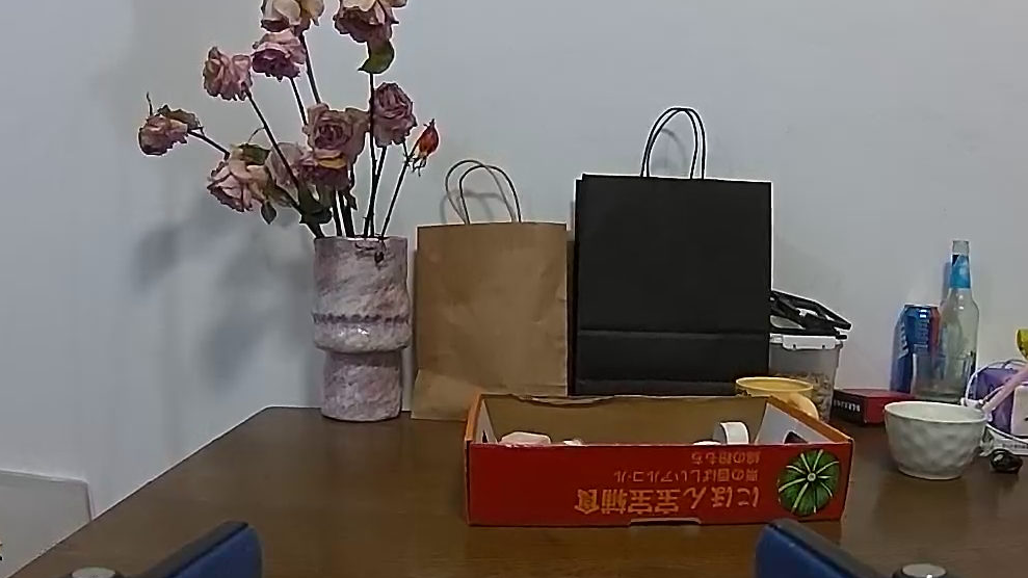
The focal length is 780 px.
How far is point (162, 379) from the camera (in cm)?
112.4
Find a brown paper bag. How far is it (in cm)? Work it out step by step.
Pixel: (492, 308)
Opposite edges: (416, 290), (566, 291)
Size in the image = √((566 − 416)² + (291 − 290)²) = 150 px
Real size ≈ 20.6 cm
Distance from the camera = focal length × real size ÷ size in the image = 780 × 20.6 ÷ 150 = 107.1 cm
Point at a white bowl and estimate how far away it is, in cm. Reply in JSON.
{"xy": [933, 438], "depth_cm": 71.6}
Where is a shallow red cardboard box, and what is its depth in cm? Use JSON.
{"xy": [658, 488], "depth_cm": 61.7}
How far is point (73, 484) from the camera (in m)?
1.138
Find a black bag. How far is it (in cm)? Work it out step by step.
Pixel: (671, 283)
Opposite edges: (575, 251), (770, 251)
Size in the image = 770 − 575 = 195 px
Real size ≈ 25.7 cm
Distance from the camera = focal length × real size ÷ size in the image = 780 × 25.7 ÷ 195 = 102.8 cm
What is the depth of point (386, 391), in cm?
101.8
